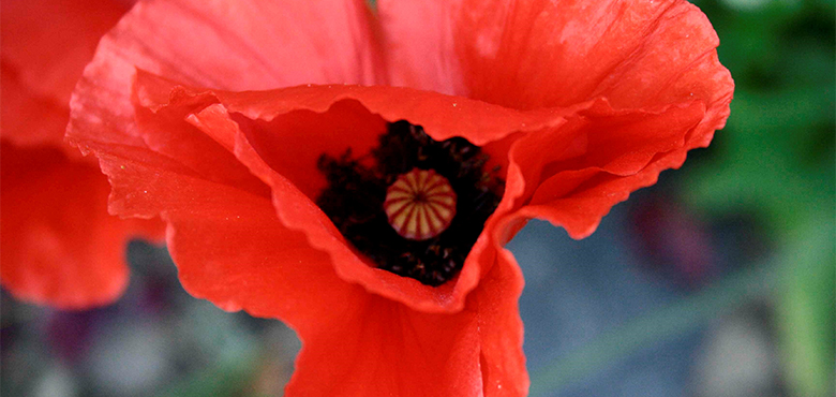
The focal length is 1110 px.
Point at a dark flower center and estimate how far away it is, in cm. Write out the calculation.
Pixel: (415, 192)
Edges: (323, 190), (492, 211)
Size in pixels = √((492 - 323)² + (211 - 190)²) = 170 px
Real size ≈ 2.1 cm
Depth = focal length · real size / size in pixels = 1110 · 2.1 / 170 = 13.7 cm
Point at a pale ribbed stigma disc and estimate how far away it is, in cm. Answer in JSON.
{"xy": [420, 204], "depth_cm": 13.6}
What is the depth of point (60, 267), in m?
0.160
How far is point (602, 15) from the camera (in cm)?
11.5
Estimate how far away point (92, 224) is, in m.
0.157
